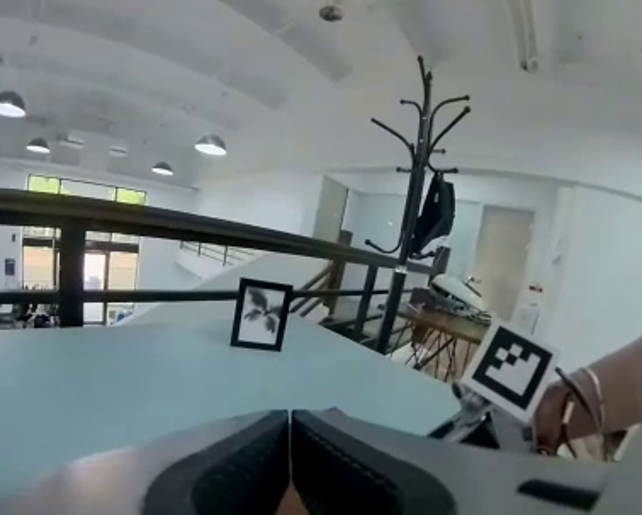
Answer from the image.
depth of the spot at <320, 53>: 308.4 centimeters.
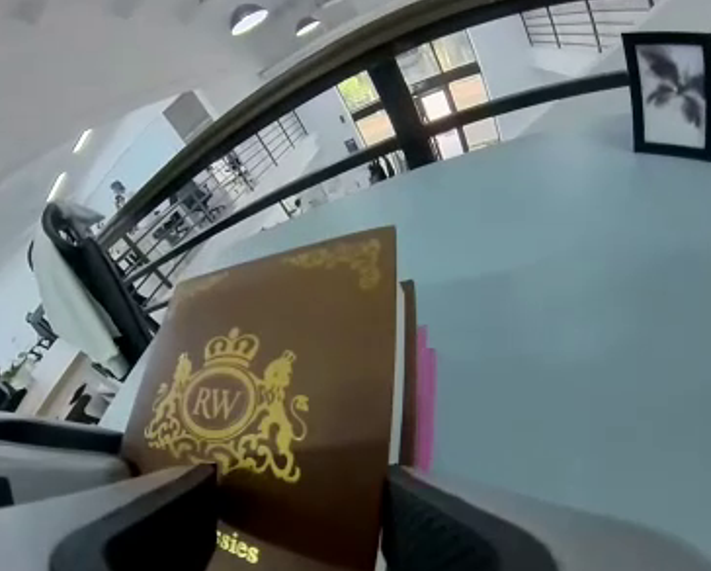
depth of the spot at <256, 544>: 8.4 centimeters.
